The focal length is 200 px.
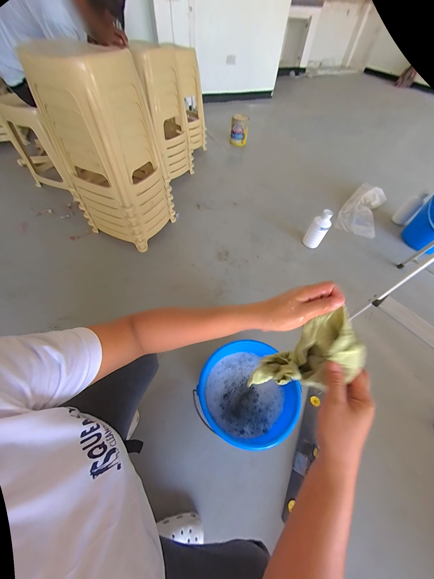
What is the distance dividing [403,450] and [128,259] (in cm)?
144.5

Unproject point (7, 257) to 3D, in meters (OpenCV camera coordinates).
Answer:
(-1.089, -0.168, 1.048)

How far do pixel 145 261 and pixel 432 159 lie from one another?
7.485 feet

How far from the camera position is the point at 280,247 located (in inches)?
47.72

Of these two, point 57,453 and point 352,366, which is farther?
point 352,366

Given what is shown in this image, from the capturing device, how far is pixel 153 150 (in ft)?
2.973

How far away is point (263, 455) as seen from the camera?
24.97 inches

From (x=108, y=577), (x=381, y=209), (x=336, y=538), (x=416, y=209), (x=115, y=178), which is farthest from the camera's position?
(x=381, y=209)

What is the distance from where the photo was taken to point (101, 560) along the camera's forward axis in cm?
17.8

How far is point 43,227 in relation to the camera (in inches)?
46.00

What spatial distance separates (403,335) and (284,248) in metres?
0.696

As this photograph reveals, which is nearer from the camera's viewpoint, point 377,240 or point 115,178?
point 115,178

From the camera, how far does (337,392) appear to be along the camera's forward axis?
248 mm

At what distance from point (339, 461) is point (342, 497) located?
0.033 metres

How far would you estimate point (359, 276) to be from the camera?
1.144m

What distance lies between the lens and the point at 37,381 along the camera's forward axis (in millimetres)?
195

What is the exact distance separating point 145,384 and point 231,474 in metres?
0.420

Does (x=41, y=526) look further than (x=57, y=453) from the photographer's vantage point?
No

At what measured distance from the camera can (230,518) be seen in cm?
57.5

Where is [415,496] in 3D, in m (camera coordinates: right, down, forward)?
(0.604, 0.631, 0.614)

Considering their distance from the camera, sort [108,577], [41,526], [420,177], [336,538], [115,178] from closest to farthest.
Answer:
[41,526], [108,577], [336,538], [115,178], [420,177]

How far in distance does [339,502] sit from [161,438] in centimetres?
61.2

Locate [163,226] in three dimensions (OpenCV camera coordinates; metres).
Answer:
(-0.317, -0.374, 1.194)
